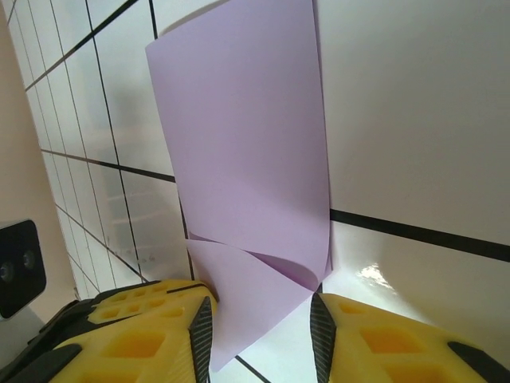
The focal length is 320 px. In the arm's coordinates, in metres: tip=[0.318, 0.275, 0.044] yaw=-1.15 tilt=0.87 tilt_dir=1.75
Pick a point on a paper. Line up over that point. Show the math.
Paper: pixel (236, 75)
Going straight down, the gripper lands at: (327, 273)
Gap right in the picture ≈ -0.045 m
Gap up in the picture ≈ 0.071 m
Picture right, in the arm's axes = (cos(yaw), sin(yaw)) = (cos(-1.15), sin(-1.15)) = (0.408, -0.913)
Picture up, in the arm's axes = (-sin(yaw), cos(yaw)) = (0.913, 0.408)
Move = gap right · picture right + gap up · picture up = -0.045 · (0.408, -0.913) + 0.071 · (0.913, 0.408) = (0.046, 0.070) m
Target = tip + move = (0.318, 0.275) + (0.046, 0.070) = (0.364, 0.345) m
Distance to move = √(0.046² + 0.070²) = 0.084 m
Lined up before the move (within 0.02 m)? 0.084 ≥ 0.02, so no
